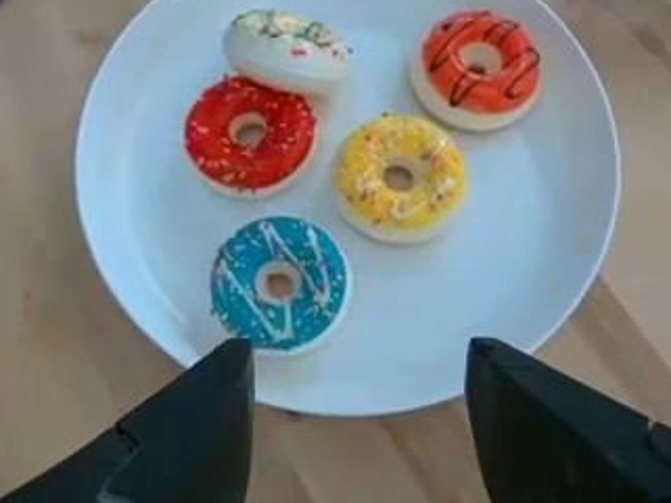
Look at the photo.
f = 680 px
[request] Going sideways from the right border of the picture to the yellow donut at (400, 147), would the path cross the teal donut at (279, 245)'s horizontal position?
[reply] No
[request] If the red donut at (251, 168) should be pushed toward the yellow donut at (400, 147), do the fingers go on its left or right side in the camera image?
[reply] Left
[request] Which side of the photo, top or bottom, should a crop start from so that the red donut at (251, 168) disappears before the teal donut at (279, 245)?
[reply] Top
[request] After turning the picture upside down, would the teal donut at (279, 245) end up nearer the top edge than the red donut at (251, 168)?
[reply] Yes
